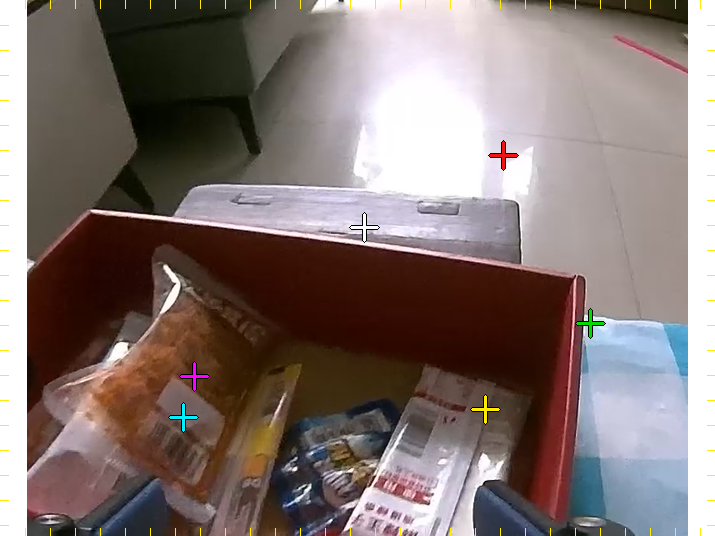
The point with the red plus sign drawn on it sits 38.6 inches from the camera.
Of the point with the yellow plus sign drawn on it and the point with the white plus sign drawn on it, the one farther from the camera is the point with the white plus sign drawn on it.
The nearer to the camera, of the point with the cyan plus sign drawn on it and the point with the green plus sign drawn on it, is the point with the cyan plus sign drawn on it.
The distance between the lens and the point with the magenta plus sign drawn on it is 11.0 inches.
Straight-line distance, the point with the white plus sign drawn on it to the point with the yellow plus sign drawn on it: 8.0 inches.
